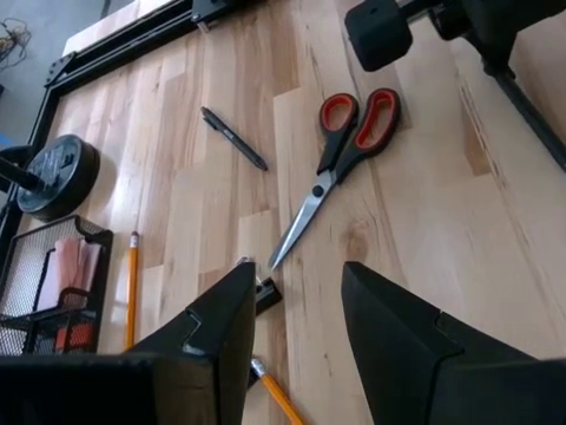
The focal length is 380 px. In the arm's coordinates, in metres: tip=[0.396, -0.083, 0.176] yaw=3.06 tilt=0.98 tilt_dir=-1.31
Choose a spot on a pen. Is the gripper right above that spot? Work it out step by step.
Pen: pixel (212, 119)
Going straight down, the gripper lands at: (412, 377)
Error right in the picture ≈ -0.170 m
Error up in the picture ≈ 0.290 m
Picture right, in the arm's axes = (cos(yaw), sin(yaw)) = (cos(3.06), sin(3.06)) = (-0.997, 0.082)
Picture up, in the arm's axes = (-sin(yaw), cos(yaw)) = (-0.082, -0.997)
Move = error right * picture right + error up * picture up = -0.170 * (-0.997, 0.082) + 0.290 * (-0.082, -0.997) = (0.146, -0.303) m
Target = tip + move = (0.396, -0.083) + (0.146, -0.303) = (0.542, -0.386) m
Length of the move = sqrt(0.146^2 + (-0.303)^2) = 0.336 m
Lined up (within 0.02 m)? 0.336 >= 0.02, so no
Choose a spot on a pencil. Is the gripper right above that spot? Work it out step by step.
Pencil: pixel (133, 236)
Going straight down, the gripper lands at: (412, 377)
Error right in the picture ≈ -0.267 m
Error up in the picture ≈ 0.161 m
Picture right, in the arm's axes = (cos(yaw), sin(yaw)) = (cos(3.06), sin(3.06)) = (-0.997, 0.082)
Picture up, in the arm's axes = (-sin(yaw), cos(yaw)) = (-0.082, -0.997)
Move = error right * picture right + error up * picture up = -0.267 * (-0.997, 0.082) + 0.161 * (-0.082, -0.997) = (0.253, -0.182) m
Target = tip + move = (0.396, -0.083) + (0.253, -0.182) = (0.649, -0.265) m
Length of the move = sqrt(0.253^2 + (-0.182)^2) = 0.312 m
Lined up (within 0.02 m)? 0.312 >= 0.02, so no
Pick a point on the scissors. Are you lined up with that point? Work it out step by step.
Scissors: pixel (348, 149)
Going straight down, the gripper lands at: (412, 377)
Error right in the picture ≈ -0.018 m
Error up in the picture ≈ 0.192 m
Picture right, in the arm's axes = (cos(yaw), sin(yaw)) = (cos(3.06), sin(3.06)) = (-0.997, 0.082)
Picture up, in the arm's axes = (-sin(yaw), cos(yaw)) = (-0.082, -0.997)
Move = error right * picture right + error up * picture up = -0.018 * (-0.997, 0.082) + 0.192 * (-0.082, -0.997) = (0.002, -0.193) m
Target = tip + move = (0.396, -0.083) + (0.002, -0.193) = (0.398, -0.276) m
Length of the move = sqrt(0.002^2 + (-0.193)^2) = 0.193 m
Lined up (within 0.02 m)? 0.193 >= 0.02, so no
